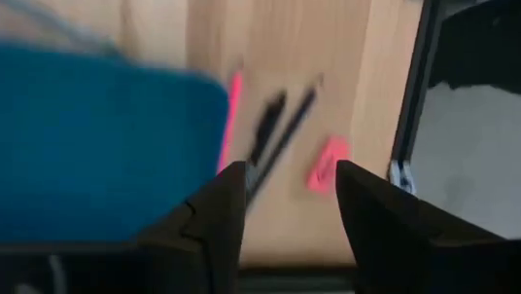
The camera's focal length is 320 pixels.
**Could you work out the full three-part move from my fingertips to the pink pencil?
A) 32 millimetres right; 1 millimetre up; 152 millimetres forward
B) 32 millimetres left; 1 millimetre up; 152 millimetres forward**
B

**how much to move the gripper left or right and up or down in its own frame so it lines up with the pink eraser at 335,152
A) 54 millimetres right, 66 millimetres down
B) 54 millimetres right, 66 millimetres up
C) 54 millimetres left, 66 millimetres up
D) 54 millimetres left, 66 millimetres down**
A

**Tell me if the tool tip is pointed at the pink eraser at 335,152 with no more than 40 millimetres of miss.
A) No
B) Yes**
A

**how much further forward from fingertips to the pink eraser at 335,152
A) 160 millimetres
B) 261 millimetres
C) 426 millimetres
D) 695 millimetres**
A

